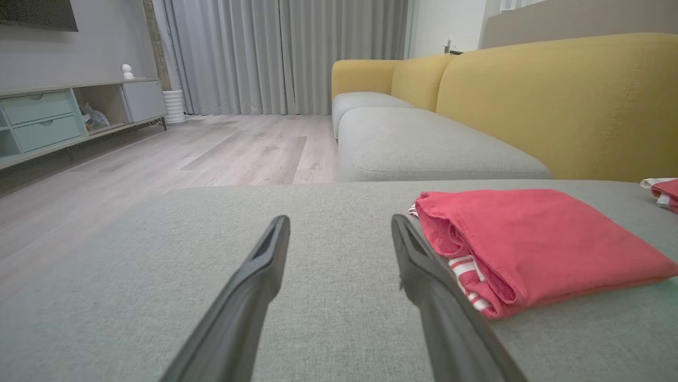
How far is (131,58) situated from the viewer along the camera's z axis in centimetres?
247.2

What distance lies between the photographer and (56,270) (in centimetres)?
26.9

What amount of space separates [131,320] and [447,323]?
254mm

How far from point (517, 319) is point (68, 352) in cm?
34.9

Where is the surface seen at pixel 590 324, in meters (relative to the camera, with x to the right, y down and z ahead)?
(0.202, 0.099, 0.196)

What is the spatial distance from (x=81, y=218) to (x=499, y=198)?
4.896 feet

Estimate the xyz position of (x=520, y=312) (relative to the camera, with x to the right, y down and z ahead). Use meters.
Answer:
(0.150, 0.091, 0.207)

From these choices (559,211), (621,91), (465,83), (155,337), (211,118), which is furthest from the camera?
(211,118)

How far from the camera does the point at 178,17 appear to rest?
3.045 metres

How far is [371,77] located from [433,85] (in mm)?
1183

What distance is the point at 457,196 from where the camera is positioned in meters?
0.307

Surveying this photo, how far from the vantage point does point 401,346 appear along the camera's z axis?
0.609 ft

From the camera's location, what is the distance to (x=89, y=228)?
3.247ft

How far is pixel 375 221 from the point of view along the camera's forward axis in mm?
327

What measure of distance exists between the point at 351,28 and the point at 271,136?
1.906 meters

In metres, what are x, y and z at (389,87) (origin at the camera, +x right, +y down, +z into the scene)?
(0.523, -1.173, 2.645)

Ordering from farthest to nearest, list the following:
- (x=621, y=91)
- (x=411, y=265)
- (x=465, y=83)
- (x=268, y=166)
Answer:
1. (x=268, y=166)
2. (x=465, y=83)
3. (x=621, y=91)
4. (x=411, y=265)

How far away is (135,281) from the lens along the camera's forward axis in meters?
0.245

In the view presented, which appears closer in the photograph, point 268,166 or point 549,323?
point 549,323

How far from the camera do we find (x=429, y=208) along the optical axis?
0.295m

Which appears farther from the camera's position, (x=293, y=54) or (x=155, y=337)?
(x=293, y=54)

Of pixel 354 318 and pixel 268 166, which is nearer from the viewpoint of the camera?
pixel 354 318

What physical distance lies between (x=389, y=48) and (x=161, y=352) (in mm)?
3823
